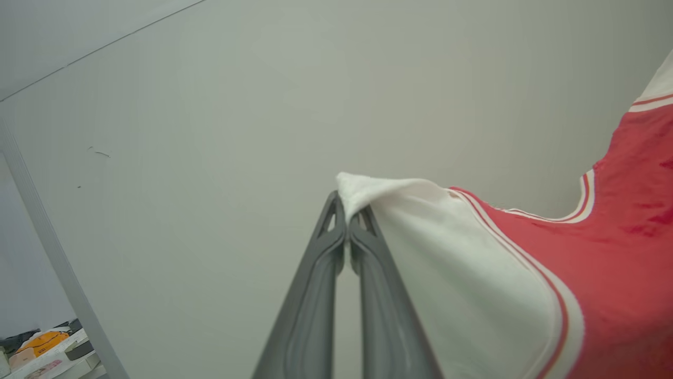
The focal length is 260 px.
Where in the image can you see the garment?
(620, 237)

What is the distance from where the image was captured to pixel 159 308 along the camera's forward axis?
372 mm

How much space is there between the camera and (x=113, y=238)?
1.219ft

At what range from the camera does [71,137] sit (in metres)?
0.371

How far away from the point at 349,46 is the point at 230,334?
18.37 inches

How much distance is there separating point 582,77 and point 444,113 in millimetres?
257

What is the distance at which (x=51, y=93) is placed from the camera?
1.218 feet

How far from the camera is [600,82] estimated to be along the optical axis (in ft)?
1.351

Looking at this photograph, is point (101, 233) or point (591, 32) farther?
point (591, 32)

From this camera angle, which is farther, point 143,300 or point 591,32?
point 591,32

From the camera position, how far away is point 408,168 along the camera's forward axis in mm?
383

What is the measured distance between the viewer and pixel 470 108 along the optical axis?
1.267 feet

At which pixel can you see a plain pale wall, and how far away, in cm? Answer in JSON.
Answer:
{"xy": [210, 105], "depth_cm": 37.8}

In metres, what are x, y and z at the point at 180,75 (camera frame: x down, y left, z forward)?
(-0.158, 0.231, 0.377)

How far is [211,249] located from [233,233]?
40 millimetres

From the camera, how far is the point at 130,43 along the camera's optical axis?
0.376 meters

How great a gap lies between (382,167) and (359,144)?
48 millimetres

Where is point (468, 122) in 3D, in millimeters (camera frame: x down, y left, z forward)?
(-88, -202, 386)
